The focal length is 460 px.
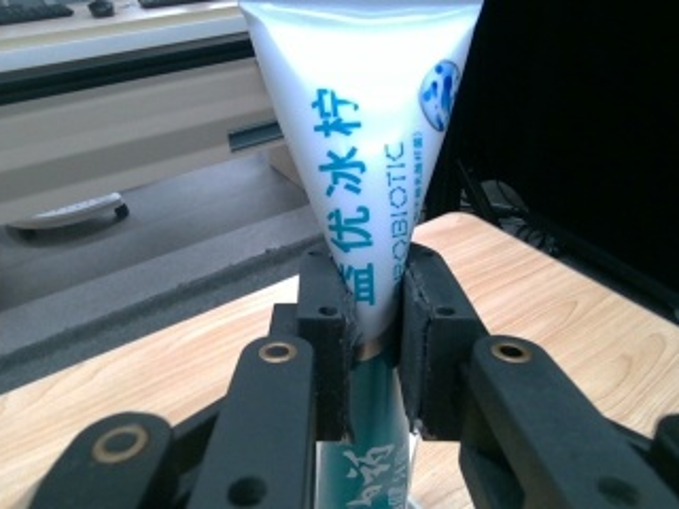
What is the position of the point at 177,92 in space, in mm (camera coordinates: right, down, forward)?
(-451, -450, 1254)

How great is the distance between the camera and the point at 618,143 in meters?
1.234

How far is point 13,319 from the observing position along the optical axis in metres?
1.349

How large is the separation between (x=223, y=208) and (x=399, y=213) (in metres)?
1.849

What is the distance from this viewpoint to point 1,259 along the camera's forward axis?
1.618m

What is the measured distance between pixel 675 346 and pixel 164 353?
40.9 centimetres

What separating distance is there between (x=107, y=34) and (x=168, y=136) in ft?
1.180

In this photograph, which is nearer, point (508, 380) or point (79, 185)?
point (508, 380)

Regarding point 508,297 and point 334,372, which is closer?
point 334,372

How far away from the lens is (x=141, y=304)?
4.592 feet

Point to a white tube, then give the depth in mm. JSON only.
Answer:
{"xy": [370, 136], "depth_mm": 77}

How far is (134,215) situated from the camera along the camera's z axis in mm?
1847

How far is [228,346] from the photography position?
15.11 inches

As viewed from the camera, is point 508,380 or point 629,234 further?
point 629,234

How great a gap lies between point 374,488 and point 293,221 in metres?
1.665

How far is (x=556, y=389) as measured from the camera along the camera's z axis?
64 mm

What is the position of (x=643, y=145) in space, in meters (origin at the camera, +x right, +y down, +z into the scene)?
(0.762, -0.274, 1.180)

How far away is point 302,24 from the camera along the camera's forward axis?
71 millimetres
